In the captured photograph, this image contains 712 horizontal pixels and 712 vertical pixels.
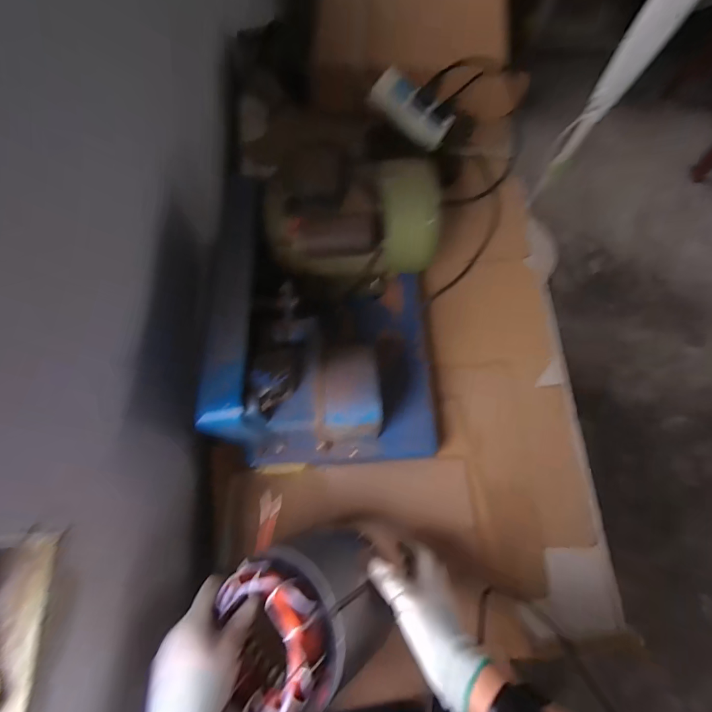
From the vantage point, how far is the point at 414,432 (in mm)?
568

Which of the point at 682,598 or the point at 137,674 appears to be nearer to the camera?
the point at 137,674

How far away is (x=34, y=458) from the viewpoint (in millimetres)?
285

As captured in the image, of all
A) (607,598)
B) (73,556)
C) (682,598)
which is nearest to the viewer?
(73,556)

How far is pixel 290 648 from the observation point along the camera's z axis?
355 millimetres

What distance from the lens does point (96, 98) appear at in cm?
29.7

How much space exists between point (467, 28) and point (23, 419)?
0.882 meters

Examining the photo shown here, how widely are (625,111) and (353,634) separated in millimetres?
2349

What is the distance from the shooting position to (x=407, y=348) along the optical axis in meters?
0.619

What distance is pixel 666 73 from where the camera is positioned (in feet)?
5.467

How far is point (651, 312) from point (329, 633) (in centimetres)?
161.0

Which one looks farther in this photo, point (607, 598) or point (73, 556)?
point (607, 598)

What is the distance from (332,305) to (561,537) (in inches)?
18.53

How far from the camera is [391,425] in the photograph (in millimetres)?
571

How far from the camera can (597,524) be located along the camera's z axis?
1.898ft

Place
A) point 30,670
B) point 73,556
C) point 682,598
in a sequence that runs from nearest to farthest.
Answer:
point 30,670, point 73,556, point 682,598

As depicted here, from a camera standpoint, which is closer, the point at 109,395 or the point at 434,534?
the point at 109,395

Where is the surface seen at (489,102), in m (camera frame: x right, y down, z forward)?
(0.254, -0.483, 0.759)

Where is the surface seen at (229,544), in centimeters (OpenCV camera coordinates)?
(-18.2, 27.1, 57.3)

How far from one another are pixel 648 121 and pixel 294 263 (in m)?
2.067

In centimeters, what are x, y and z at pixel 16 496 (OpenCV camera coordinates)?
(-24.1, 10.0, 28.3)

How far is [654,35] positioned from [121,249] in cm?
107.2

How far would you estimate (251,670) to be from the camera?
0.413 m
